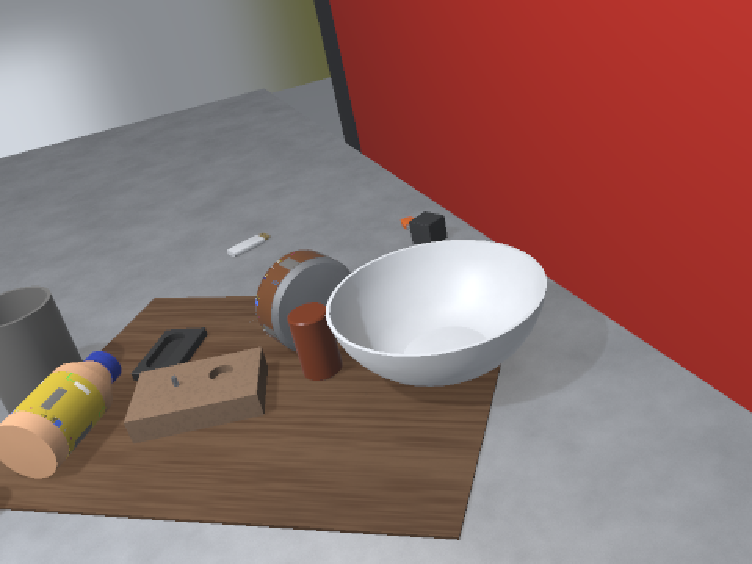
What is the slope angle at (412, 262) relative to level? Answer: 71 degrees
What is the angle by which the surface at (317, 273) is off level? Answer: 89 degrees
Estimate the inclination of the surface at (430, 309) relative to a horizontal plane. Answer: 39 degrees
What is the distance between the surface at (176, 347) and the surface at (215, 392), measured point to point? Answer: 5 inches
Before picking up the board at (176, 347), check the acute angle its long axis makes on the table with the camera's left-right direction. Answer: 77 degrees
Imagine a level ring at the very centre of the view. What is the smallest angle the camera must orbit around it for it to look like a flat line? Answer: 28 degrees
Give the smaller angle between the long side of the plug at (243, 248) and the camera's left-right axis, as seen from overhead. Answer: 42 degrees
